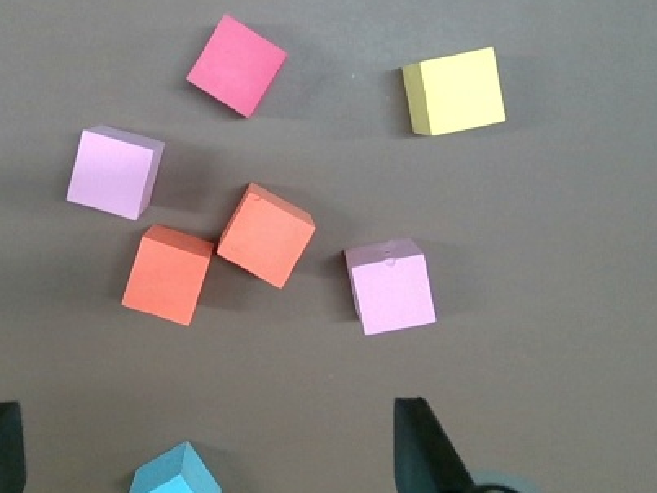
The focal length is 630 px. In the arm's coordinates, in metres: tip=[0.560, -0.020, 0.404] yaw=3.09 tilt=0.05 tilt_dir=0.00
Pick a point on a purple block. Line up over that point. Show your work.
Purple block: pixel (387, 271)
Spot straight below the gripper: (256, 199)
Gap right in the picture ≈ 0.105 m
Gap up in the picture ≈ -0.061 m
Picture right, in the arm's axes = (cos(yaw), sin(yaw)) = (cos(3.09), sin(3.09)) = (-0.999, 0.052)
Picture up, in the arm's axes = (-sin(yaw), cos(yaw)) = (-0.052, -0.999)
Move = gap right × picture right + gap up × picture up = 0.105 × (-0.999, 0.052) + (-0.061) × (-0.052, -0.999) = (-0.102, 0.066) m
Goal = tip + move = (0.560, -0.020) + (-0.102, 0.066) = (0.458, 0.046) m
Distance to move = √((-0.102)² + 0.066²) = 0.121 m
Lined up before moving (within 0.02 m)? 0.121 ≥ 0.02, so no
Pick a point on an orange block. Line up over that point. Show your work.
Orange block: pixel (268, 232)
Spot straight below the gripper: (256, 199)
Gap right in the picture ≈ 0.009 m
Gap up in the picture ≈ -0.027 m
Picture right, in the arm's axes = (cos(yaw), sin(yaw)) = (cos(3.09), sin(3.09)) = (-0.999, 0.052)
Picture up, in the arm's axes = (-sin(yaw), cos(yaw)) = (-0.052, -0.999)
Move = gap right × picture right + gap up × picture up = 0.009 × (-0.999, 0.052) + (-0.027) × (-0.052, -0.999) = (-0.008, 0.027) m
Goal = tip + move = (0.560, -0.020) + (-0.008, 0.027) = (0.552, 0.007) m
Distance to move = √((-0.008)² + 0.027²) = 0.028 m
Lined up before moving (within 0.02 m)? 0.028 ≥ 0.02, so no
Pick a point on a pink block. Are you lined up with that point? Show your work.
Pink block: pixel (238, 64)
Spot straight below the gripper: (256, 199)
Gap right in the picture ≈ -0.013 m
Gap up in the picture ≈ 0.107 m
Picture right, in the arm's axes = (cos(yaw), sin(yaw)) = (cos(3.09), sin(3.09)) = (-0.999, 0.052)
Picture up, in the arm's axes = (-sin(yaw), cos(yaw)) = (-0.052, -0.999)
Move = gap right × picture right + gap up × picture up = -0.013 × (-0.999, 0.052) + 0.107 × (-0.052, -0.999) = (0.007, -0.108) m
Goal = tip + move = (0.560, -0.020) + (0.007, -0.108) = (0.567, -0.128) m
Distance to move = √(0.007² + (-0.108)²) = 0.108 m
Lined up (within 0.02 m)? 0.108 ≥ 0.02, so no
